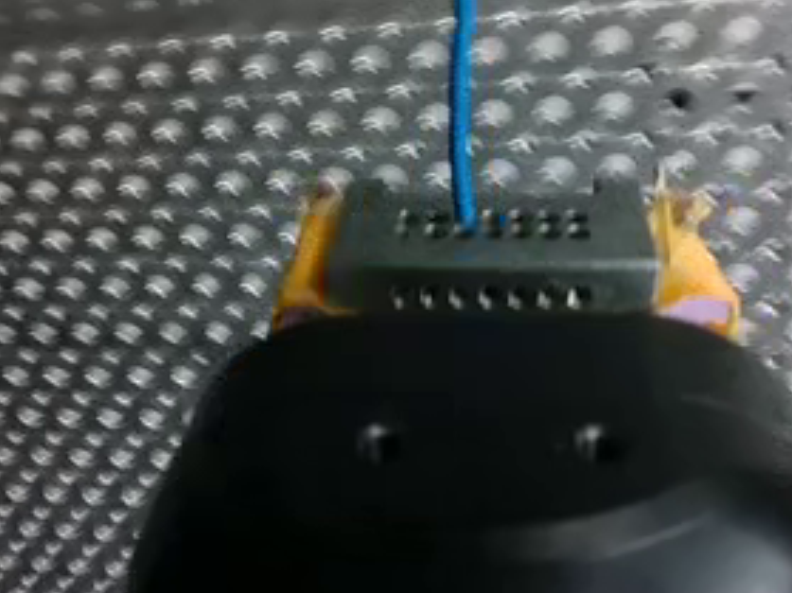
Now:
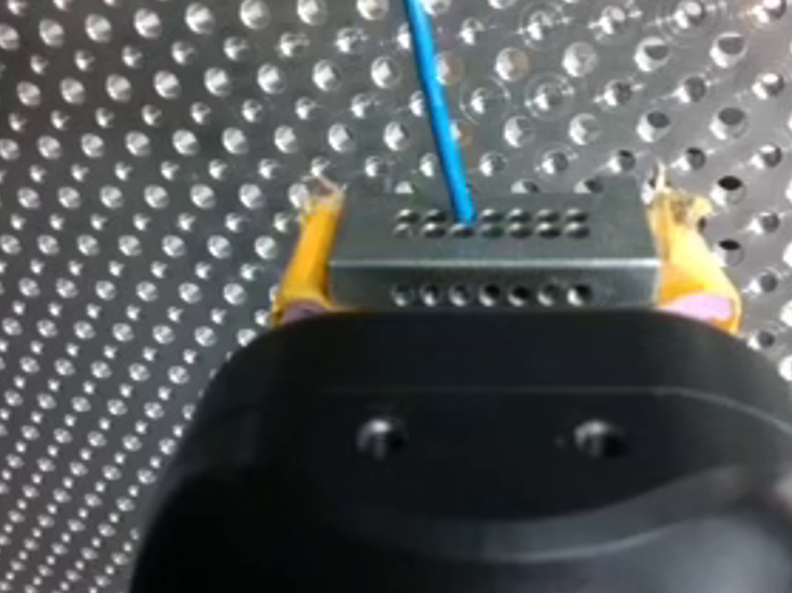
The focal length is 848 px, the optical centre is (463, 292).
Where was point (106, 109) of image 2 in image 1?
out of view
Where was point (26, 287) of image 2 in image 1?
out of view
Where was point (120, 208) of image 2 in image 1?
out of view
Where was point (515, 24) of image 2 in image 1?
[36, 434]
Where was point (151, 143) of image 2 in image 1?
out of view
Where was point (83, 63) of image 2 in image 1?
out of view
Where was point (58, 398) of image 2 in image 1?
out of view
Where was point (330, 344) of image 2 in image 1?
on the gripper
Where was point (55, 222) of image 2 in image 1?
out of view
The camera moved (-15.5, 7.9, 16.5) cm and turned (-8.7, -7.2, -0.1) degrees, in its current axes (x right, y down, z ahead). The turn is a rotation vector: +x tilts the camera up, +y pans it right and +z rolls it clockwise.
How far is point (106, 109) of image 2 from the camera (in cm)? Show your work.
Same point in image 1: out of view, so can't triangulate
Depth by eye ≈ 29.9 cm
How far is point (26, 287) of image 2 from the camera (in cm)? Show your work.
Same point in image 1: out of view, so can't triangulate
Depth by eye ≈ 36.2 cm
